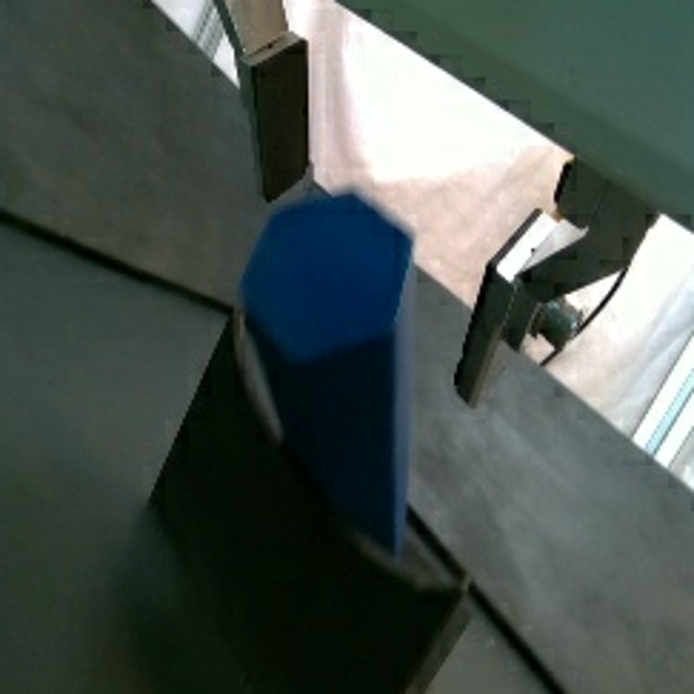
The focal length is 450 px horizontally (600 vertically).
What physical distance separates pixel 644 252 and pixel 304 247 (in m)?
0.535

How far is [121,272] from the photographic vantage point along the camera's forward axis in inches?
14.58

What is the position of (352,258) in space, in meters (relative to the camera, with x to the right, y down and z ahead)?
(0.002, -0.018, 0.125)

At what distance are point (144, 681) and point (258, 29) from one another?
15.5 cm

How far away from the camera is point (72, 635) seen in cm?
13.2

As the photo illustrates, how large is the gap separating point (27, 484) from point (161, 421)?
89 mm

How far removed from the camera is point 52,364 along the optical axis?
0.222 metres

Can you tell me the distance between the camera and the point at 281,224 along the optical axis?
0.134 meters

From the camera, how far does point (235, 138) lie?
1.651 ft

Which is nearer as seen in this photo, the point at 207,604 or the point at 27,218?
the point at 207,604

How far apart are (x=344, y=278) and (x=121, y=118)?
347 mm

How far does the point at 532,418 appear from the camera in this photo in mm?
427

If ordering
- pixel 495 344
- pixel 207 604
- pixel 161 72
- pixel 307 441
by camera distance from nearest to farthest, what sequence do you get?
pixel 495 344 → pixel 307 441 → pixel 207 604 → pixel 161 72

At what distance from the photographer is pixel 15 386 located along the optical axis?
0.634 ft

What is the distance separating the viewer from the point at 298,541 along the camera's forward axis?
158 mm

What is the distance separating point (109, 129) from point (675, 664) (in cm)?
52.8

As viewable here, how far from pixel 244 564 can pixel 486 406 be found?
316mm

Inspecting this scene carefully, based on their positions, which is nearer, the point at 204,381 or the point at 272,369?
the point at 272,369

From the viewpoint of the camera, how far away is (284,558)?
16.0 centimetres

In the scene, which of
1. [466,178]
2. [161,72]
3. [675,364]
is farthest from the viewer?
[466,178]

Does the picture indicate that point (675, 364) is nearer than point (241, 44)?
No

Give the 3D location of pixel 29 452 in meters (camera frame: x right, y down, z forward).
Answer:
(-0.125, 0.031, 0.172)

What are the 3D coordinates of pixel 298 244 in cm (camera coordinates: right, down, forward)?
(-1.4, -2.2, 12.9)
